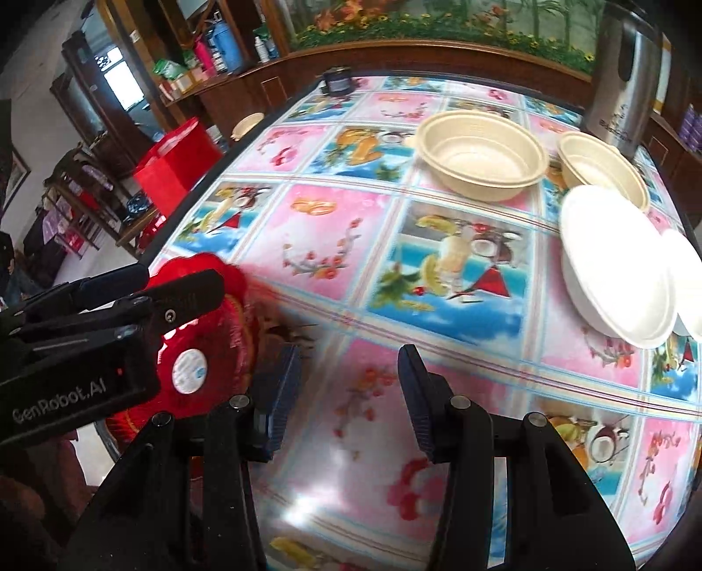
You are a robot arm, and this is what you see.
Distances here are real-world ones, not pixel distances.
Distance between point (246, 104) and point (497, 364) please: 63.8 inches
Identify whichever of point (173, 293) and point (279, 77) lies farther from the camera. point (279, 77)
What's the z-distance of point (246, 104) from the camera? 46.5 inches
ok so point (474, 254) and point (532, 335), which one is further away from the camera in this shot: point (474, 254)
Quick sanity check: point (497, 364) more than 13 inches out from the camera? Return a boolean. false
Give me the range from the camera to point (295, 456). 6.6 inches
